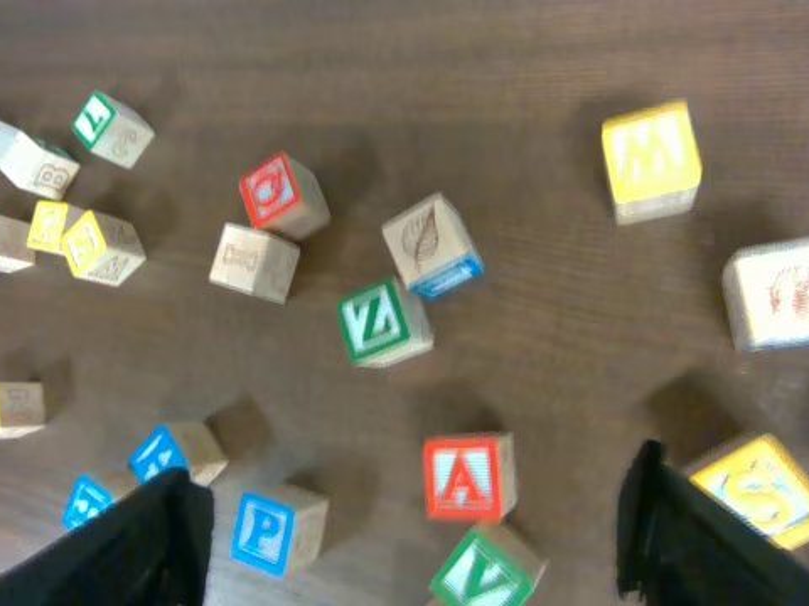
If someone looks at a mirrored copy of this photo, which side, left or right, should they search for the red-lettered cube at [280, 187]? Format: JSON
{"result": "right"}
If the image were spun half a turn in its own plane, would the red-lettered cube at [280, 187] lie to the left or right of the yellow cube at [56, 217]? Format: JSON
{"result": "left"}
